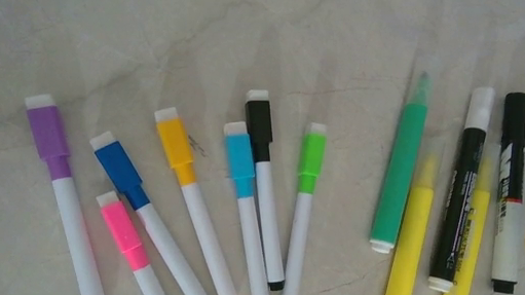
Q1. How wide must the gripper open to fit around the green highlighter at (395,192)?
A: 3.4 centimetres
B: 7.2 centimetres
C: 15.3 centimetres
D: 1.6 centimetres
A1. D

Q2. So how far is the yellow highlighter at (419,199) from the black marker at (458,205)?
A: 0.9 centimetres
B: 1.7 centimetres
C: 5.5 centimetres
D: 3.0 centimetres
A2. D

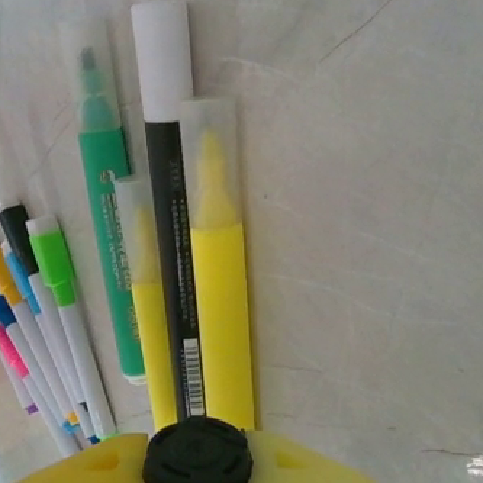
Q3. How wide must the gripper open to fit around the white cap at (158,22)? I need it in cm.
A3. 1.6 centimetres

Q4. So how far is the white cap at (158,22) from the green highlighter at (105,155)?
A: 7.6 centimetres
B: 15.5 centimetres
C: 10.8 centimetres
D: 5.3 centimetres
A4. D

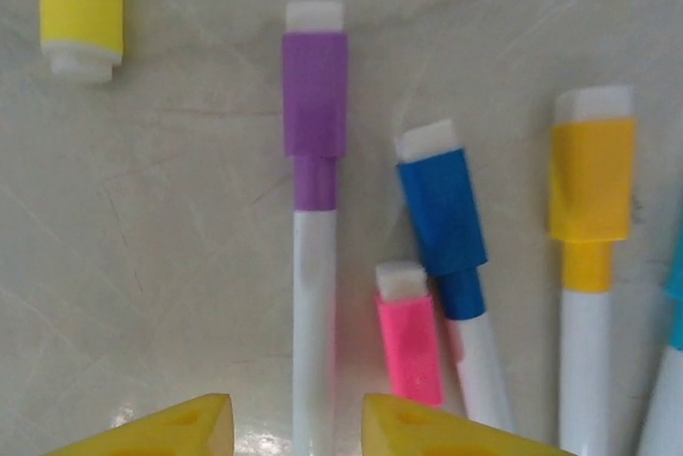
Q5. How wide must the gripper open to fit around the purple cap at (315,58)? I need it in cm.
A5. 1.2 centimetres

